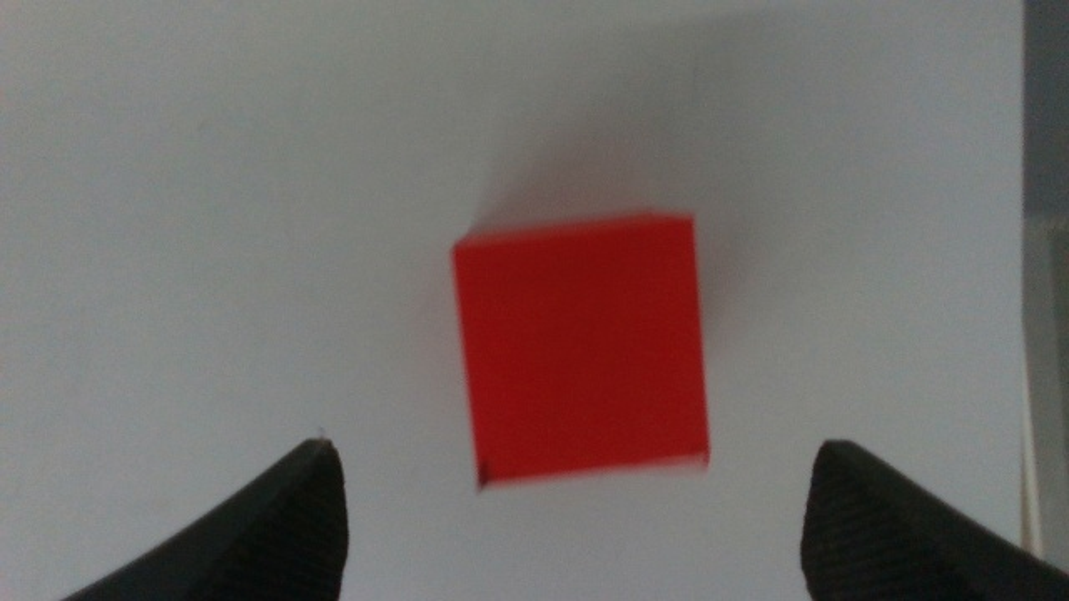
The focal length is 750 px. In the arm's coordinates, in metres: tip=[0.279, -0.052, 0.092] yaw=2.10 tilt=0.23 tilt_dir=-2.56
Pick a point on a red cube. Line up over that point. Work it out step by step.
Red cube: at (580, 348)
Where the gripper would land: (569, 427)
Offset right in the picture ≈ 0.002 m
Offset up in the picture ≈ 0.017 m
Picture right, in the arm's axes = (cos(yaw), sin(yaw)) = (cos(2.10), sin(2.10)) = (-0.505, 0.863)
Picture up, in the arm's axes = (-sin(yaw), cos(yaw)) = (-0.863, -0.505)
Move = offset right × picture right + offset up × picture up = 0.002 × (-0.505, 0.863) + 0.017 × (-0.863, -0.505) = (-0.016, -0.007) m
New position = tip + move = (0.279, -0.052) + (-0.016, -0.007) = (0.263, -0.059) m
Distance to move = √((-0.016)² + (-0.007)²) = 0.017 m
Lined up already (within 0.02 m)? 0.017 < 0.02, so yes
